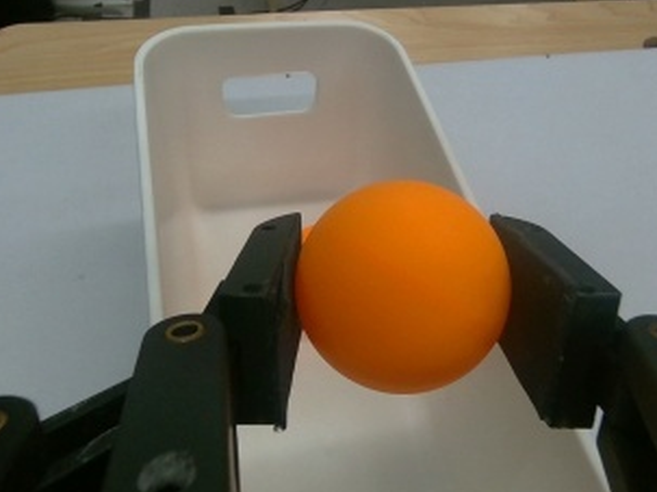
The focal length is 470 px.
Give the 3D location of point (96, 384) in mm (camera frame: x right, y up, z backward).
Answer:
(-99, -59, -203)

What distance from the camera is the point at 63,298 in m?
0.223

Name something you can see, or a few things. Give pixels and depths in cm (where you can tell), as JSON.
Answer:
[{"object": "orange ball", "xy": [404, 285]}, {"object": "white bin", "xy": [213, 172], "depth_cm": 23.0}]

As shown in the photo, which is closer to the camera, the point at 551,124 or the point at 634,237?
the point at 634,237

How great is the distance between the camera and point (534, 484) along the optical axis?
129 mm

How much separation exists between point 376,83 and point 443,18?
0.848 feet

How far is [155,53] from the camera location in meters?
0.172

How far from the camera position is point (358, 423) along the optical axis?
19.9cm

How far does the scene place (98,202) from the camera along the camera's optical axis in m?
0.252

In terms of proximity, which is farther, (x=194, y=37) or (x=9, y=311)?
(x=9, y=311)

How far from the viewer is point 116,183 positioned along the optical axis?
0.259 meters

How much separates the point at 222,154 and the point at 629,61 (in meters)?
0.333

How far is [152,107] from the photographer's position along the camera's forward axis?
0.169 m

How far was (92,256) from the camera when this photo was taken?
0.235 m

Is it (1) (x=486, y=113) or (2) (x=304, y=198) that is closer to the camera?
(2) (x=304, y=198)

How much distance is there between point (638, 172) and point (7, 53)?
1.431 feet

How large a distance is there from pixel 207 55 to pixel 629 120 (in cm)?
29.3

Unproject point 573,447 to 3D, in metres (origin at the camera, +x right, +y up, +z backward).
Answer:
(0.059, -0.049, -0.111)
